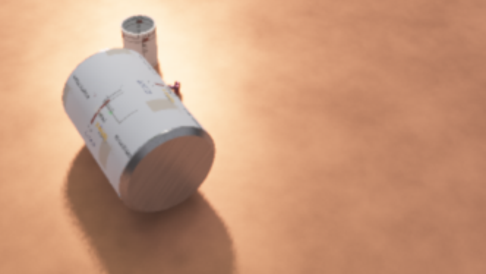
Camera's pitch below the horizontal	44°
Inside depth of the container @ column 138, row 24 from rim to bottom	4 cm
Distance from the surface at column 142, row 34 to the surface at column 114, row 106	13 cm
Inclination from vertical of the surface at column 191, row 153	0°
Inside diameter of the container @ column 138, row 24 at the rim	3 cm
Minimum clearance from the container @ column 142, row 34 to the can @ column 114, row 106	5 cm
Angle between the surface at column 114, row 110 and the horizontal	29°
